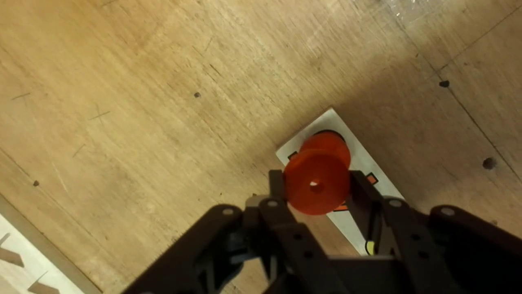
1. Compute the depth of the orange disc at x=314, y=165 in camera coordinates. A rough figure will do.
16 centimeters
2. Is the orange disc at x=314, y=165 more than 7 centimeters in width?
Nope
